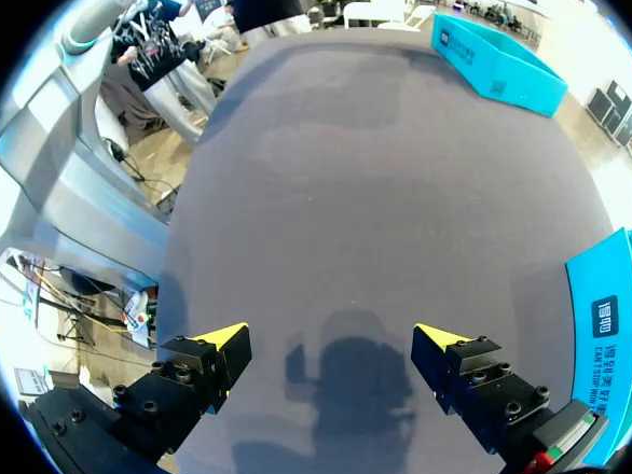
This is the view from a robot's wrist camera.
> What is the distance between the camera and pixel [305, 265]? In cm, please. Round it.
26
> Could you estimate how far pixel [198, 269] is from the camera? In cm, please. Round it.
29
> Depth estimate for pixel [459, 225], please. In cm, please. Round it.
25
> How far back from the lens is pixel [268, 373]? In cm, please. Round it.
22
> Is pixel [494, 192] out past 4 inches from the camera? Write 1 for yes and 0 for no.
1
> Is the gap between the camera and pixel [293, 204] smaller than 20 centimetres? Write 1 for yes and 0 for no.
0
